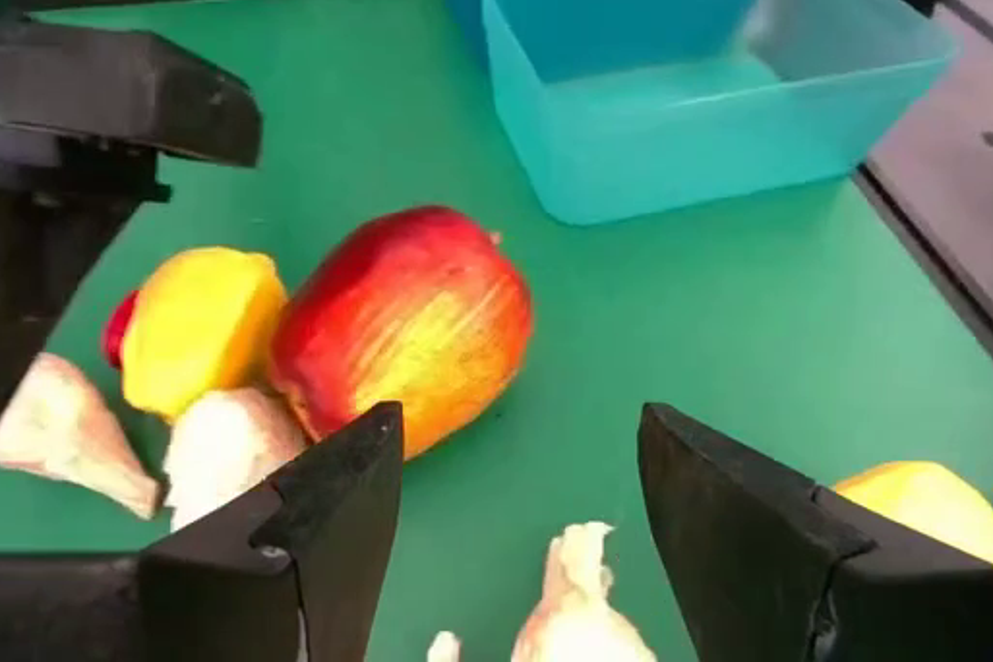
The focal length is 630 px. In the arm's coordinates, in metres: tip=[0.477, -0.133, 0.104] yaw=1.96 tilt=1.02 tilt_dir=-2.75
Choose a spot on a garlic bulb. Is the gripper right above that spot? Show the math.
Garlic bulb: at (577, 599)
Spot straight below the gripper: (507, 596)
Offset right in the image: about 0.018 m
Offset up in the image: about -0.007 m
Image right, in the arm's axes = (cos(yaw), sin(yaw)) = (cos(1.96), sin(1.96)) = (-0.379, 0.925)
Image up, in the arm's axes = (-sin(yaw), cos(yaw)) = (-0.925, -0.379)
Move = offset right * image right + offset up * image up = 0.018 * (-0.379, 0.925) + (-0.007) * (-0.925, -0.379) = (0.000, 0.019) m
Target = tip + move = (0.477, -0.133) + (0.000, 0.019) = (0.477, -0.114) m
Distance to move = sqrt(0.000^2 + 0.019^2) = 0.019 m
Lined up (within 0.02 m)? 0.019 < 0.02, so yes
